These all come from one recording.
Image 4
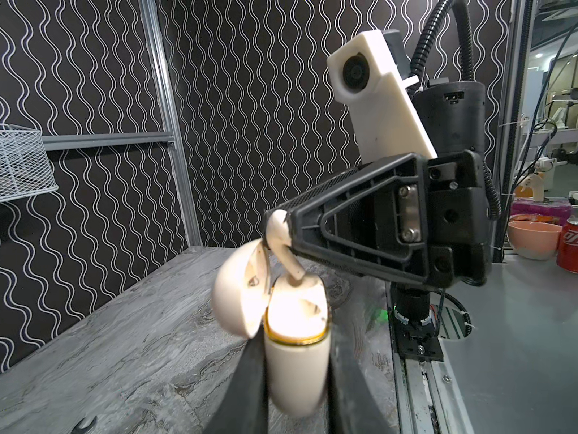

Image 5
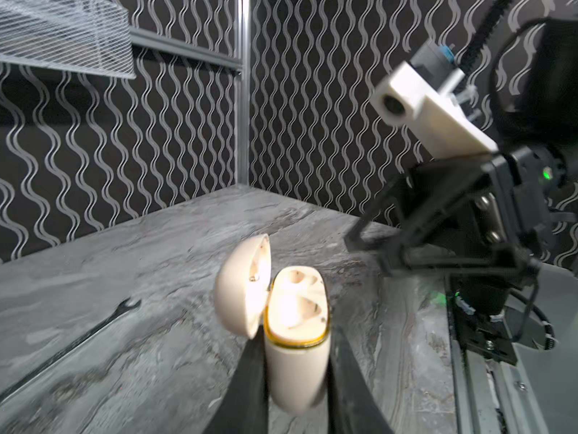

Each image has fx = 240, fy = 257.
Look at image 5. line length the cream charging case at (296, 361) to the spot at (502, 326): 0.474 meters
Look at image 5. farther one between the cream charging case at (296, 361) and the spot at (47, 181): the spot at (47, 181)
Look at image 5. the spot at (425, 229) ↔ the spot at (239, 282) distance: 0.120 meters
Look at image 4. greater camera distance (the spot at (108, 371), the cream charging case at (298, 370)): the spot at (108, 371)
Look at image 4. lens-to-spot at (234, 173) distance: 0.882 meters
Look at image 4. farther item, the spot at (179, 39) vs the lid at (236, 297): the spot at (179, 39)
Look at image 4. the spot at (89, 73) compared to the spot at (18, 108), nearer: the spot at (18, 108)
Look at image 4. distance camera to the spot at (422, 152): 0.145 meters
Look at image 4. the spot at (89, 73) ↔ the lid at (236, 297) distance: 0.869 meters
